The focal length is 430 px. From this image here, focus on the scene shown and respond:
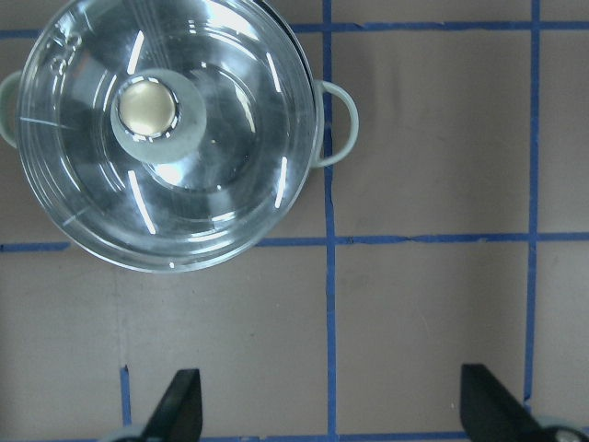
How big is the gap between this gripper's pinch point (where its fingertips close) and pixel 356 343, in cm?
36.0

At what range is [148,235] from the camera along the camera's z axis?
0.382 m

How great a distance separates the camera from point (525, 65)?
1.578ft

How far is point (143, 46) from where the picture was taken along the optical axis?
1.300ft

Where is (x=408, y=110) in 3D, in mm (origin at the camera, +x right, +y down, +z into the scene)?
(126, -125, 483)

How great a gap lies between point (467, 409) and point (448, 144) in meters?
0.395

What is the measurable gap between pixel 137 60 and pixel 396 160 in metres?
0.288

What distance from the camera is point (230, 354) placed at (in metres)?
0.504

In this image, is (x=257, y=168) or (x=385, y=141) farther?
(x=385, y=141)

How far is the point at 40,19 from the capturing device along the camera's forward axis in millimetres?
471

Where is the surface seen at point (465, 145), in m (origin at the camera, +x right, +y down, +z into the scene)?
(0.192, -0.086, 0.487)

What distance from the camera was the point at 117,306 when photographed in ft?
1.635

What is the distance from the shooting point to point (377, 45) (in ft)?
1.565

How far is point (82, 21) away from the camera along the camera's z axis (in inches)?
13.96

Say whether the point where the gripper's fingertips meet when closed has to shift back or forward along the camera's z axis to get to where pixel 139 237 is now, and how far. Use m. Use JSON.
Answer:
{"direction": "forward", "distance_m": 0.219}

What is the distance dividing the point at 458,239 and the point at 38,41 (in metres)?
0.456

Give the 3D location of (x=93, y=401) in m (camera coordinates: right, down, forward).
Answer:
(-0.241, 0.215, 0.507)

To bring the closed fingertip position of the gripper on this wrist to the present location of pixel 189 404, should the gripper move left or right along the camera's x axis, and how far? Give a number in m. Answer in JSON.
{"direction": "left", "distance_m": 0.044}

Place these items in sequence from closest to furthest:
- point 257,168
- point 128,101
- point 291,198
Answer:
point 128,101, point 291,198, point 257,168

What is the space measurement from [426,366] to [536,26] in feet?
1.340

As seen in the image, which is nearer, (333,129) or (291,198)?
(291,198)

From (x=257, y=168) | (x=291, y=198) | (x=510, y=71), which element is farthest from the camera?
(x=510, y=71)

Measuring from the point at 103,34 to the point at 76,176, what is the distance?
0.126 meters

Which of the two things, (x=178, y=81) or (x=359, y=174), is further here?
(x=359, y=174)

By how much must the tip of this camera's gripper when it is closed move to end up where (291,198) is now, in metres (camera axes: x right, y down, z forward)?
(-0.016, -0.077, 0.207)

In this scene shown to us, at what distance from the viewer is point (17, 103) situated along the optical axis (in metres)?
0.345

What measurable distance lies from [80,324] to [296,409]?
0.897 feet
